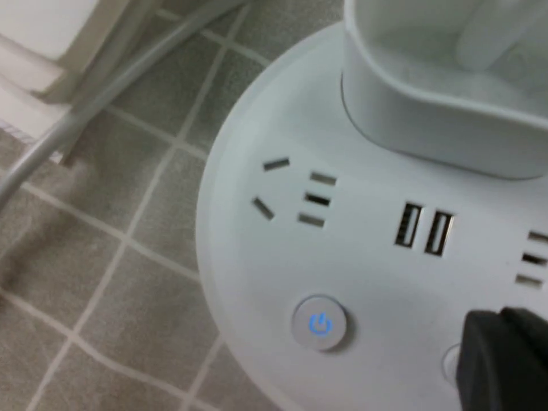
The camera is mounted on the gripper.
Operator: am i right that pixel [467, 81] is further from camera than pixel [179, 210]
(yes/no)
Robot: No.
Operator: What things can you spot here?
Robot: Round white power strip, open white container, grey cable, tiled surface, dark gripper tip
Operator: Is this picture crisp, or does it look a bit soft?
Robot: It looks a bit soft and grainy, though the main shapes are still easy to make out.
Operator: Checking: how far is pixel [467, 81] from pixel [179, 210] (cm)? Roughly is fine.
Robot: Approximately 11cm.
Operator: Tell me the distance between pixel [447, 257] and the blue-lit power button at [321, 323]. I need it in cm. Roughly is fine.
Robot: Approximately 4cm.
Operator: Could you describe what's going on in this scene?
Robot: A round white unit with power sockets, USB ports and push buttons rests on a grey tiled surface, with an open white container at the top. A pale cable and some white objects are at the upper left. A dark shape, likely part of the gripper, pokes in at the lower right.
